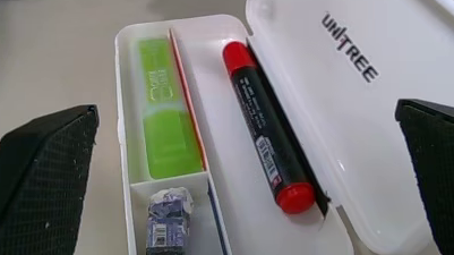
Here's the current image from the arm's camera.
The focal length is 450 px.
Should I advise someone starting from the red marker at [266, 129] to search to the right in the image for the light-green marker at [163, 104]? no
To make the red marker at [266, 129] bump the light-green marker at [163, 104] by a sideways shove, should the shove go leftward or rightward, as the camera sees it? leftward
